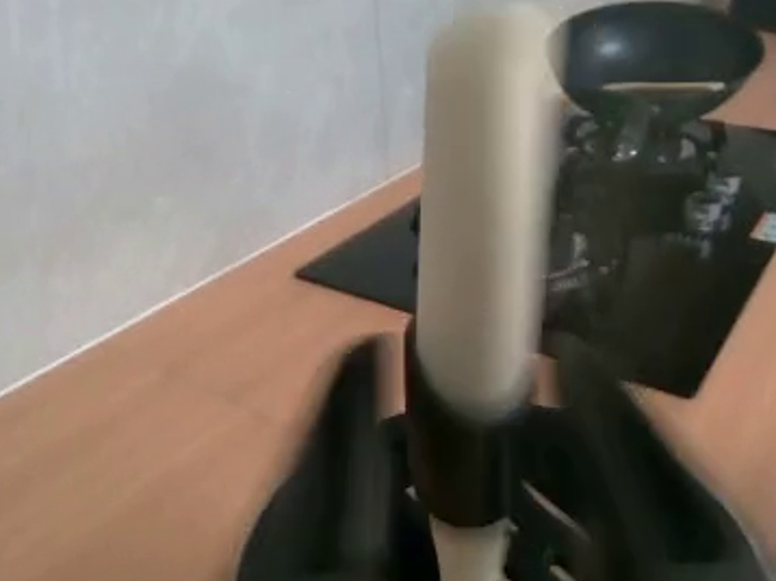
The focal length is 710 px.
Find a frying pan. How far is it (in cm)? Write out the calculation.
Location: (664, 57)
Endpoints: (566, 65), (759, 65)
Span in the image = 759 − 566 = 193 px
Real span ≈ 24.4 cm
Depth = focal length × real span ÷ span in the image = 710 × 24.4 ÷ 193 = 89.8 cm
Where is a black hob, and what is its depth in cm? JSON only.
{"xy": [677, 204], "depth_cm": 76.3}
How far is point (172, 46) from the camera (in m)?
0.64
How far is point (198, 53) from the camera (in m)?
0.66
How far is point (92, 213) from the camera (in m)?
0.64
